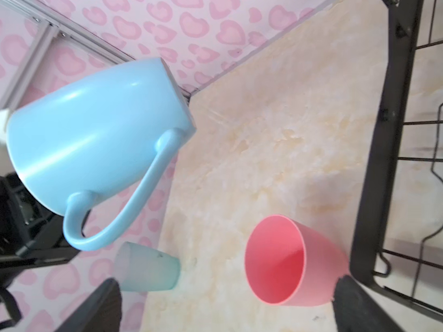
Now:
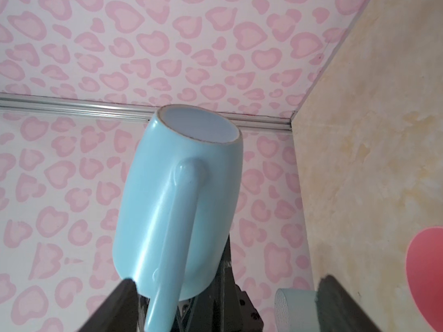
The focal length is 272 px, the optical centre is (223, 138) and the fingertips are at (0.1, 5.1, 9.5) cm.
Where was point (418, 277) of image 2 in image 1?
[254, 249]
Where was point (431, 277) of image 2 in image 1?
[262, 251]
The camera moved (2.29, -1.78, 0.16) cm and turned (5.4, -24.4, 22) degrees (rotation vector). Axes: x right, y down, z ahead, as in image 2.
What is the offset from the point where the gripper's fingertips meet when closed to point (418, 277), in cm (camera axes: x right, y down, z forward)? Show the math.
Same point in image 1: (254, 249)
Lens distortion: small, but non-square pixels can throw off triangulation
Depth by eye ~ 24.6 cm
Right of the camera ~ 17.6 cm
Down from the camera ~ 11.7 cm
Offset = (right, down, depth) - fingertips = (17.6, 11.7, 24.6) - (0.1, 5.1, 9.5) = (17.5, 6.6, 15.1) cm
Would closing now pinch that exact spot? no
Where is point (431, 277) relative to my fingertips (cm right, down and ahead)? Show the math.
Same point in image 1: (262, 251)
Lens distortion: small, but non-square pixels can throw off triangulation
Depth by eye ~ 24.6 cm
Right of the camera ~ 18.8 cm
Down from the camera ~ 11.7 cm
Offset = (right, down, depth) - fingertips = (18.8, 11.7, 24.6) - (0.1, 5.1, 9.5) = (18.7, 6.6, 15.1) cm
Would closing now pinch that exact spot? no
